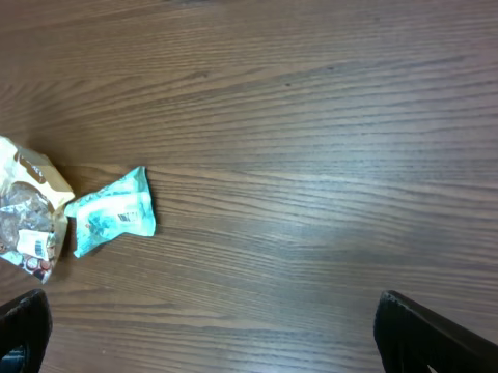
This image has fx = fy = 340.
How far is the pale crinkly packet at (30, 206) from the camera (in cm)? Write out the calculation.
Actual size ≈ 16.5 cm
Edge pixels: (28, 272), (33, 151)
Size in pixels = √((33 − 28)² + (272 − 151)²) = 121 px
Distance from the camera = focal length × actual size / size in pixels = 340 × 16.5 / 121 = 46.4 cm
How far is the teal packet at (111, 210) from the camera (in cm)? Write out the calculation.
Actual size ≈ 9.5 cm
Edge pixels: (77, 221), (151, 199)
Size in pixels = √((151 − 77)² + (221 − 199)²) = 77 px
Distance from the camera = focal length × actual size / size in pixels = 340 × 9.5 / 77 = 41.9 cm
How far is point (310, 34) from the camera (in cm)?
36.6
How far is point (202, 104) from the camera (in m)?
0.408
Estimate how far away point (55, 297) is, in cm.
47.2
